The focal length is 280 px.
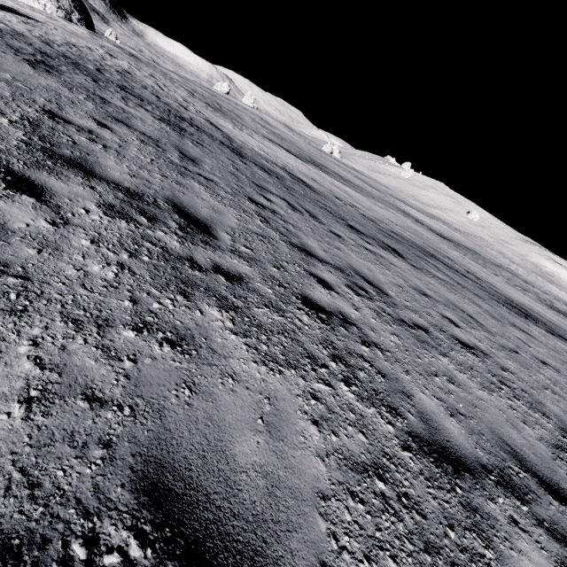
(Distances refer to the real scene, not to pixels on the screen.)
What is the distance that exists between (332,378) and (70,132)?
5851 millimetres

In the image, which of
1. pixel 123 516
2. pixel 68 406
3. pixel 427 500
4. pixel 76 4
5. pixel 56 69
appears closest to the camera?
pixel 123 516

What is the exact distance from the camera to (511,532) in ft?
8.05

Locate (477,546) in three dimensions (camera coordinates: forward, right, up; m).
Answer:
(2.16, 1.48, -2.00)

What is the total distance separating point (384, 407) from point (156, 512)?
2324mm

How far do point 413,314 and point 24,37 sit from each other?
16.5 meters

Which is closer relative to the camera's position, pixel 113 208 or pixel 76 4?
pixel 113 208

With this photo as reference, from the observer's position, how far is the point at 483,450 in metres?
3.26

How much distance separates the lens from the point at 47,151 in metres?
3.88

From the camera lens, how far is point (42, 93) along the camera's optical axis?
19.4 ft

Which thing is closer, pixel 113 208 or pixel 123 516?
pixel 123 516

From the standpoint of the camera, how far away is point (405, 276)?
8.59 meters

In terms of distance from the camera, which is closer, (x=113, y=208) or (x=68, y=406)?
(x=68, y=406)

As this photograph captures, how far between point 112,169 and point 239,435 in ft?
14.8

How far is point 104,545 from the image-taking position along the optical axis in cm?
121

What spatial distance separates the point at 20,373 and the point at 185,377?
916mm

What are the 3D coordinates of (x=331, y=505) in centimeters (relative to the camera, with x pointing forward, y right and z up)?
(185, 32, -145)

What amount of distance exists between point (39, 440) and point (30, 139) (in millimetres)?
4422

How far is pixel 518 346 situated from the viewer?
27.0ft

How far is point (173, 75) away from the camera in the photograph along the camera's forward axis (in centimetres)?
3762

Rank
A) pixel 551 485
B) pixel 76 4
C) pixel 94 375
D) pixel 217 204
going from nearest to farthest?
1. pixel 94 375
2. pixel 551 485
3. pixel 217 204
4. pixel 76 4

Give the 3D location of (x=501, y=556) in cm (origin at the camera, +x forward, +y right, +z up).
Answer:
(219, 169, -211)

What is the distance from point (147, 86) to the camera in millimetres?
16156
